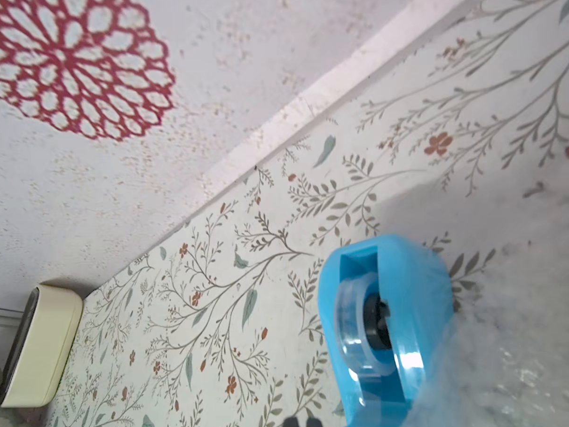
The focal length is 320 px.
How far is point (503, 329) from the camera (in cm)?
14.1
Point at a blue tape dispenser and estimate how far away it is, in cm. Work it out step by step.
Position in the image: (386, 300)
Edge pixels: (330, 355), (437, 346)
Size in the image = sqrt((437 - 330)**2 + (355 - 346)**2) = 107 px
Real size ~ 5.0 cm
Distance = focal length * real size / size in the image = 320 * 5.0 / 107 = 15.0 cm
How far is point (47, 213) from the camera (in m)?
0.43
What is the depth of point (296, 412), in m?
0.21
